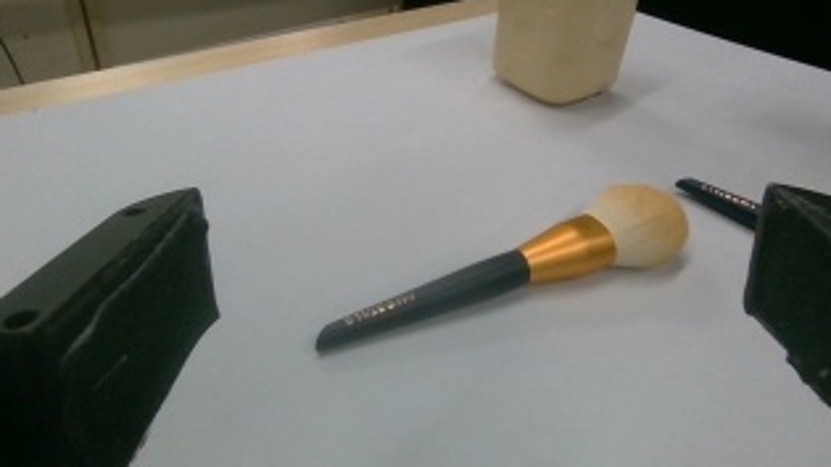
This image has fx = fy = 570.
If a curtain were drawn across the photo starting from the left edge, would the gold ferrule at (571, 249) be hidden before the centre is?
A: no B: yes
A: no

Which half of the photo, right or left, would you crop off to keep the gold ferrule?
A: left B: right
A: left

